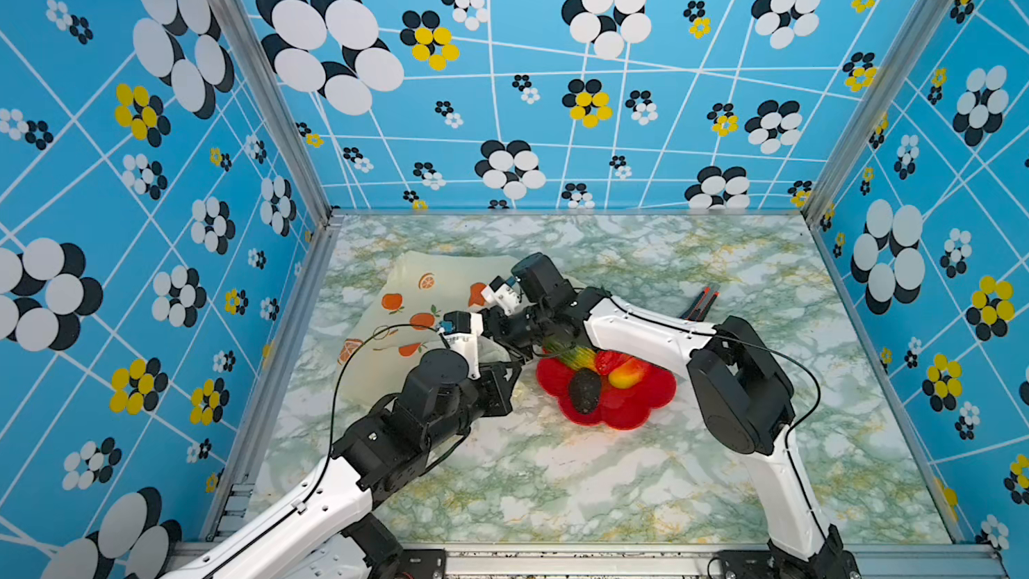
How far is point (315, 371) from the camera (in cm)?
97.2
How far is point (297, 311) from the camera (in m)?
1.096
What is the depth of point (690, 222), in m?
1.215
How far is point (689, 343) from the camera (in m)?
0.581
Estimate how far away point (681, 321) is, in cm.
61.1
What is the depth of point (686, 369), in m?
0.552
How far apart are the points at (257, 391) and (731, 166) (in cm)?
111.7
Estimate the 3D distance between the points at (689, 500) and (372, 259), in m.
0.794
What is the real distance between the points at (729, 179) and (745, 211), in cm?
11.2
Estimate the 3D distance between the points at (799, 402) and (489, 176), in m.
0.786
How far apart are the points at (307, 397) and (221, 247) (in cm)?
30.8
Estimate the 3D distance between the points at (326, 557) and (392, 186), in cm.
81.1
